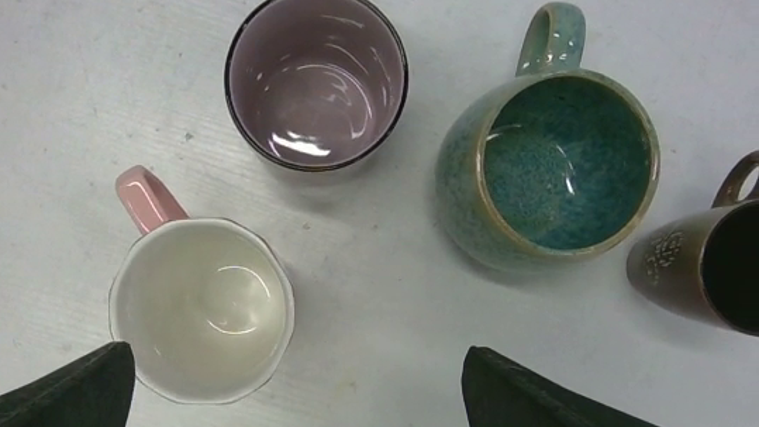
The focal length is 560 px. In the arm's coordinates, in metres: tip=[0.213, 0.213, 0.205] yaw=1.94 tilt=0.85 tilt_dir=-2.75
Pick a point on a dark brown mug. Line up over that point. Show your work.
Dark brown mug: at (697, 267)
Going straight down, the gripper lands at: (309, 307)
Offset right in the picture ≈ 0.192 m
Offset up in the picture ≈ 0.027 m
Picture right, in the arm's axes = (cos(yaw), sin(yaw)) = (cos(1.94), sin(1.94)) = (-0.361, 0.933)
Picture up, in the arm's axes = (-sin(yaw), cos(yaw)) = (-0.933, -0.361)
Move = offset right × picture right + offset up × picture up = 0.192 × (-0.361, 0.933) + 0.027 × (-0.933, -0.361) = (-0.095, 0.169) m
Goal = tip + move = (0.213, 0.213) + (-0.095, 0.169) = (0.118, 0.382) m
Length of the move = √((-0.095)² + 0.169²) = 0.194 m
Lined up already (within 0.02 m)? 0.194 ≥ 0.02, so no
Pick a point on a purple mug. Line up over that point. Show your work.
Purple mug: at (316, 72)
Going straight down, the gripper lands at: (309, 307)
Offset right in the picture ≈ 0.004 m
Offset up in the picture ≈ 0.146 m
Picture right, in the arm's axes = (cos(yaw), sin(yaw)) = (cos(1.94), sin(1.94)) = (-0.361, 0.933)
Picture up, in the arm's axes = (-sin(yaw), cos(yaw)) = (-0.933, -0.361)
Move = offset right × picture right + offset up × picture up = 0.004 × (-0.361, 0.933) + 0.146 × (-0.933, -0.361) = (-0.138, -0.049) m
Goal = tip + move = (0.213, 0.213) + (-0.138, -0.049) = (0.075, 0.164) m
Length of the move = √((-0.138)² + (-0.049)²) = 0.146 m
Lined up already (within 0.02 m)? 0.146 ≥ 0.02, so no
